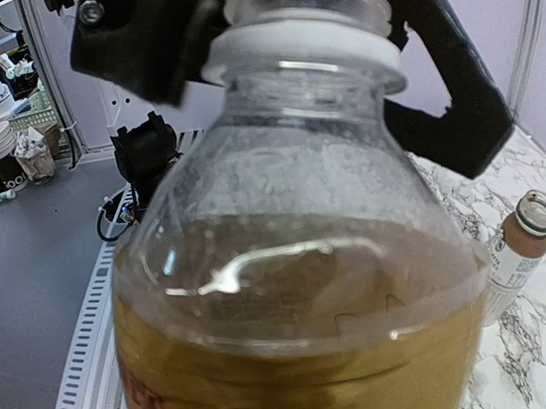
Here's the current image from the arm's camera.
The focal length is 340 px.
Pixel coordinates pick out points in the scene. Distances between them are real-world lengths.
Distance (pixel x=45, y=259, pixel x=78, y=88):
36.2 cm
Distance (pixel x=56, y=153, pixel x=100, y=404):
61.1 cm
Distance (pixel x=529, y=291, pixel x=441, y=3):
42.6 cm
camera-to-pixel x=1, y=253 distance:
48.1 cm
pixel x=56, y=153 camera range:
69.1 cm
